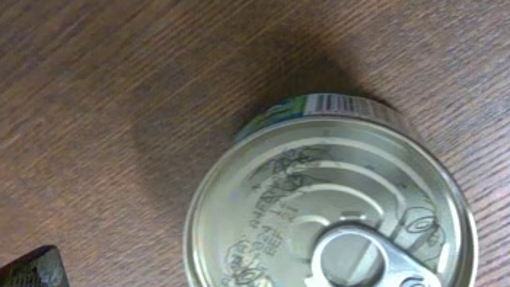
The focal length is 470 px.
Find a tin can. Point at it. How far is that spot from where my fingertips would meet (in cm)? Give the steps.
Where the fingertips would meet: pixel (308, 271), depth ≈ 9.5 cm
Tin can: pixel (331, 238), depth ≈ 12.1 cm
Forward = object depth - fingertip depth = 12.1 - 9.5 = 2.6 cm
Right of the fingertips ≈ 0.6 cm
Down from the fingertips ≈ 0.1 cm
Total distance = sqrt(forward^2 + right^2 + down^2) = sqrt(2.6^2 + 0.6^2 + 0.1^2) = 2.7 cm
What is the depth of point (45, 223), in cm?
16.3
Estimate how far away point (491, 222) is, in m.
0.152
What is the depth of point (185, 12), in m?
0.144
